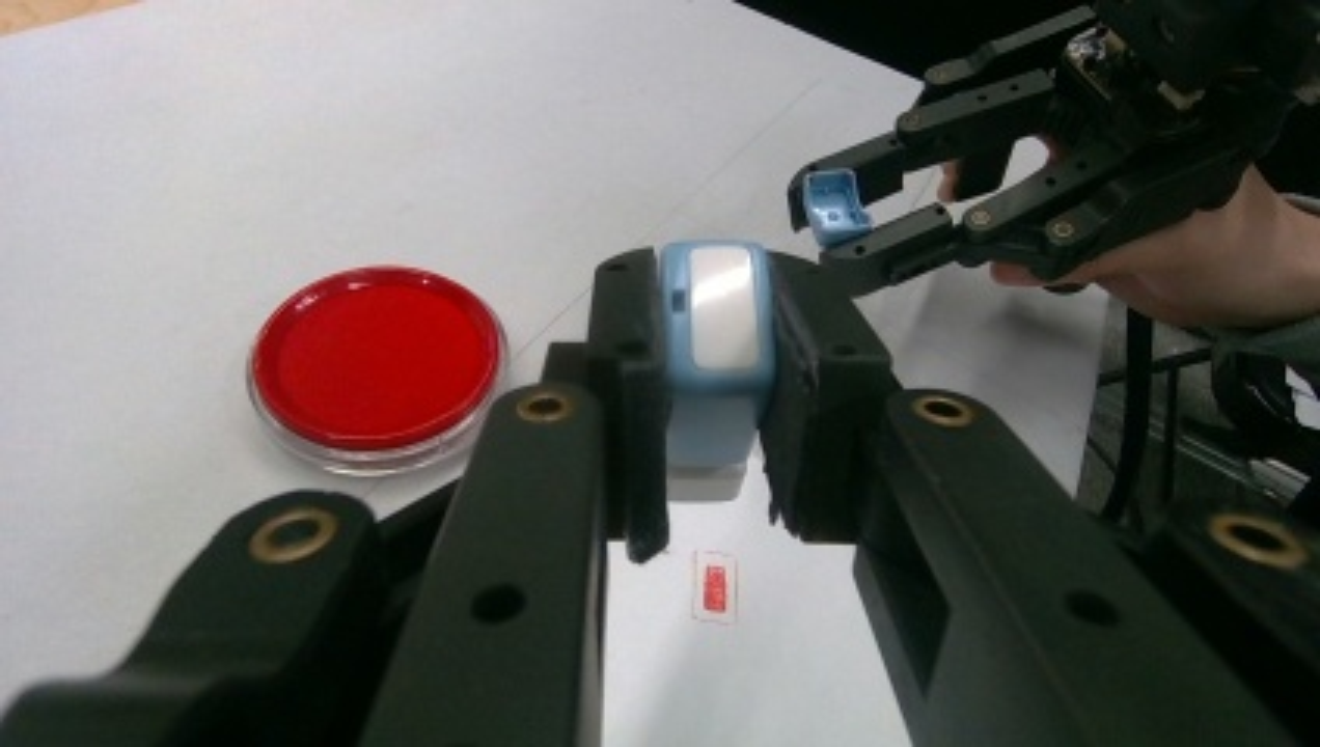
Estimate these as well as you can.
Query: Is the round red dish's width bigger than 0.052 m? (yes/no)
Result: Yes
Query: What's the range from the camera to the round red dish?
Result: 0.220 m
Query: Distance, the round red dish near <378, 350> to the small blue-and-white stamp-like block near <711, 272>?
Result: 0.158 m
